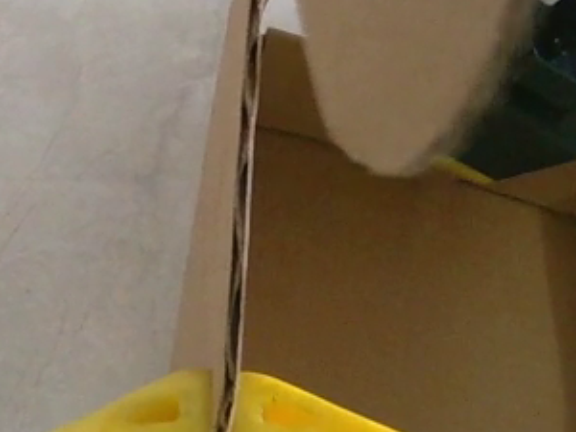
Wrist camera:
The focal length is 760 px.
(1) How far is pixel (265, 361) from me, looking through this camera?
Solution: About 25.2 cm from the camera.
(2) I'd like the distance from the camera to pixel (507, 371).
Solution: I'd estimate 27.8 cm.
(3) What is the distance between the camera and pixel (500, 344)?
Solution: It's about 28.2 cm away.
(4) Give me the depth of pixel (118, 354).
Solution: It's roughly 25.0 cm from the lens.
(5) What distance separates pixel (168, 388) from the camera?
Solution: I'd estimate 8.7 cm.
